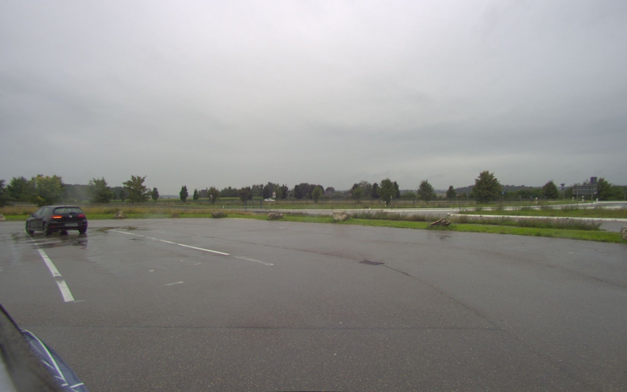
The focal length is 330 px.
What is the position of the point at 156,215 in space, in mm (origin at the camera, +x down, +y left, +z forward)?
(1818, 14161, 30368)

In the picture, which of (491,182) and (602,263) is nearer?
(602,263)

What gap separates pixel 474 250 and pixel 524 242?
1955 millimetres

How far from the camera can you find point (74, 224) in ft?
52.8

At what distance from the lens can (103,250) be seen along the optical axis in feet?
33.9

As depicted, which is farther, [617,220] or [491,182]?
[491,182]

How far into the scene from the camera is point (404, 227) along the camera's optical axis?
14.3 m

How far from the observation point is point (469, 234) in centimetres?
1163

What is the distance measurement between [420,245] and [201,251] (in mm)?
6422

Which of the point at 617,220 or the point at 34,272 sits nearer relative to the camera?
the point at 34,272

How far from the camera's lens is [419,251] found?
326 inches

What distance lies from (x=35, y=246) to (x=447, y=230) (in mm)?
15544

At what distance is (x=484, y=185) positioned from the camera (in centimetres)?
5365

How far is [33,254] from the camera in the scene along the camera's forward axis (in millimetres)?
9924

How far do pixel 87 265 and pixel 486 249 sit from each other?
392 inches

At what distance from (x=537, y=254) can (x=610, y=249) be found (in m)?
2.05

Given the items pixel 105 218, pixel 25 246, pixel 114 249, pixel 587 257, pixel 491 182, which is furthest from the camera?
pixel 491 182

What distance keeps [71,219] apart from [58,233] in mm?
819

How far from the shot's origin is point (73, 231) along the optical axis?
52.7 feet

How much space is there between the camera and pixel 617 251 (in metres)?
7.40

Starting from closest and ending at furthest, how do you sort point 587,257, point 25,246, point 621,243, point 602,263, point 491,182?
point 602,263
point 587,257
point 621,243
point 25,246
point 491,182

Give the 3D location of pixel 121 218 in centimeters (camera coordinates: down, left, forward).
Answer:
(194, 1624, 2826)

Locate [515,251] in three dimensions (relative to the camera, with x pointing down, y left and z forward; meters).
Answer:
(1.32, -4.96, 7.82)
